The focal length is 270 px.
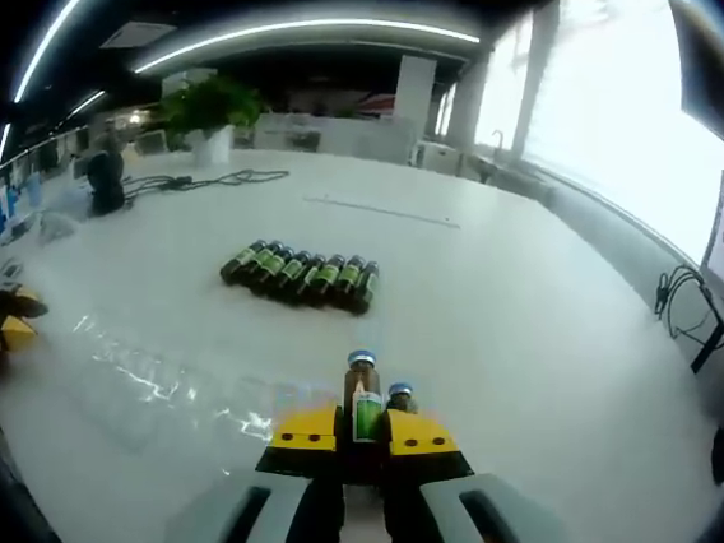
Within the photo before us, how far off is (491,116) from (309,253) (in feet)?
11.781

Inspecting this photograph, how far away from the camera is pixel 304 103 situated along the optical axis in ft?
14.244

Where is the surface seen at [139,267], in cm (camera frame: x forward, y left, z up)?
(24.3, 26.9, 0.7)

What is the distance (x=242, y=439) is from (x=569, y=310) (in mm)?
363

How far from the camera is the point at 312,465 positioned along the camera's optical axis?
6.2 cm

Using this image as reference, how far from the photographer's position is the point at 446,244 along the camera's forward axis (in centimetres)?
38.0

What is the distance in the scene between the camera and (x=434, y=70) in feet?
12.776

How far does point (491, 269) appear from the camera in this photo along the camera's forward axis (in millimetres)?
328

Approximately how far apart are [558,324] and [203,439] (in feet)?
1.107

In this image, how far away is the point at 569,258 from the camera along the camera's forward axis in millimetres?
422

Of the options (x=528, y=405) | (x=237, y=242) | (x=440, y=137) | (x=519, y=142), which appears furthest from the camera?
(x=440, y=137)

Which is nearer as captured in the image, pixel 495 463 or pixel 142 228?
pixel 495 463

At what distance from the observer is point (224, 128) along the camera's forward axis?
0.712 metres

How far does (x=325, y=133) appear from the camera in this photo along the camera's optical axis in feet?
3.891

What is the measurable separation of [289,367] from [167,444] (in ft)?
0.330

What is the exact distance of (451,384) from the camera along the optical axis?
0.170 meters

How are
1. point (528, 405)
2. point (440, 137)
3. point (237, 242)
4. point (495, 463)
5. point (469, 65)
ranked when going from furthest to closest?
point (440, 137)
point (469, 65)
point (237, 242)
point (528, 405)
point (495, 463)

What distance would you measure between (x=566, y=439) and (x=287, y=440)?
0.188 metres

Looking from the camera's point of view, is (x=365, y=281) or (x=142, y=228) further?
(x=142, y=228)

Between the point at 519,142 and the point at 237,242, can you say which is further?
the point at 519,142

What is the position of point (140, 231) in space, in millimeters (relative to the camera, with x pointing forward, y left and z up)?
(320, 356, 67)

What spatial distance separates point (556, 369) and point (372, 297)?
0.186 m

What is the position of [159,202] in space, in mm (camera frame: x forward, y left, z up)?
(432, 423, 147)
